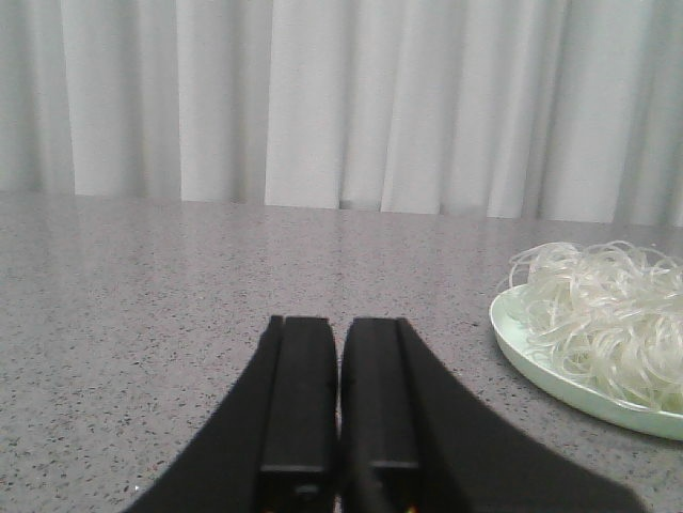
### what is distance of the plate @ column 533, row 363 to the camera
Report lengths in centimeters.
About 29.9 centimeters.

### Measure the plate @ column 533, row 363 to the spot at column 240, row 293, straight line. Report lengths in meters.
About 0.237 meters.

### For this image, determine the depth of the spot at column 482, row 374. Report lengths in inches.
About 12.7 inches.

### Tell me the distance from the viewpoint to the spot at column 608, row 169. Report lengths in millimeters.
About 701 millimeters.

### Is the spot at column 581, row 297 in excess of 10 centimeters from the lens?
Yes.

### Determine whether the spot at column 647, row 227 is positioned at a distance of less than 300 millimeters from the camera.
No.

